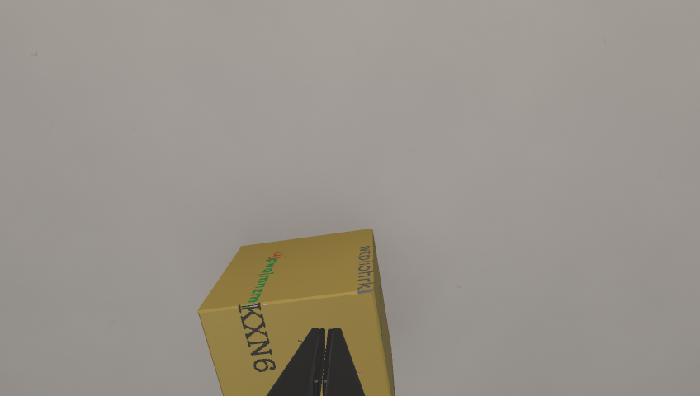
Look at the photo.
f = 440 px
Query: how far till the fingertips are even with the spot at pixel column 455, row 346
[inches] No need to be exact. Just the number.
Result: 3
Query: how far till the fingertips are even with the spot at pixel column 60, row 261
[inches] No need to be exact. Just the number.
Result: 3
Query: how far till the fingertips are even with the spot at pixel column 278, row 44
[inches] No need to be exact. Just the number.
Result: 3
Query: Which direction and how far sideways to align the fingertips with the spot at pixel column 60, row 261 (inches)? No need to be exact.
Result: left by 6
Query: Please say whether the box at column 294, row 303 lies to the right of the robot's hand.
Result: Nope
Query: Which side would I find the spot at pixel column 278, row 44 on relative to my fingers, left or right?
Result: left
